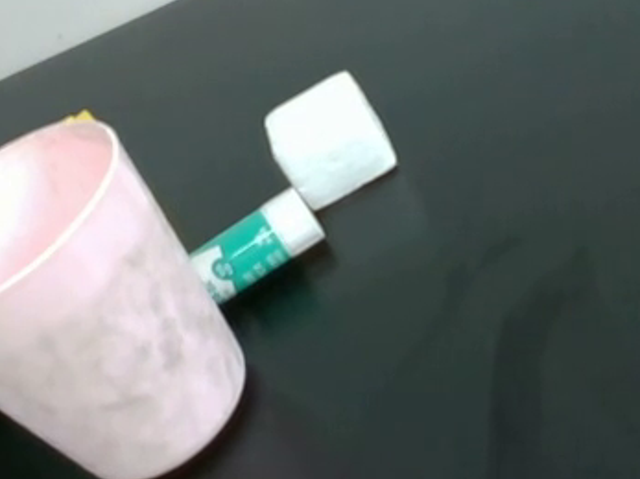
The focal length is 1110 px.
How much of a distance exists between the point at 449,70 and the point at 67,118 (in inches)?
7.98

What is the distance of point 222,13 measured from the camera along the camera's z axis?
0.506 metres

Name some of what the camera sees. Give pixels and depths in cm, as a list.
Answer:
- white block (329, 137): 34.0 cm
- pink cup (71, 314): 24.8 cm
- small glue stick (249, 245): 32.6 cm

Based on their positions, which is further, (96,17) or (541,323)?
(96,17)

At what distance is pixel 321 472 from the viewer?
26.3cm

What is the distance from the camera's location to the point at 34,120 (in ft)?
1.742

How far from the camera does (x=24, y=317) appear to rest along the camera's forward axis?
244mm

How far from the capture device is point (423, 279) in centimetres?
29.6

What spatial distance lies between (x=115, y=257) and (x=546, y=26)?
17.2 centimetres

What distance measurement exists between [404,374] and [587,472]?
0.194 ft

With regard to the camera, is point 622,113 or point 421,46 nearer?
point 622,113

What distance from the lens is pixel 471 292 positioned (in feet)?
0.929

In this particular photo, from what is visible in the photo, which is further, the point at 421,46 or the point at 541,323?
the point at 421,46

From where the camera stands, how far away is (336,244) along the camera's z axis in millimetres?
326

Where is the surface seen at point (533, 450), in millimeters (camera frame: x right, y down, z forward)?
(46, 46, 238)

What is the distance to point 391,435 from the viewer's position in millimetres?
261

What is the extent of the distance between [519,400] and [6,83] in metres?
0.420

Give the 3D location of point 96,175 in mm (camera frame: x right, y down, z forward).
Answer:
(-57, -16, 290)
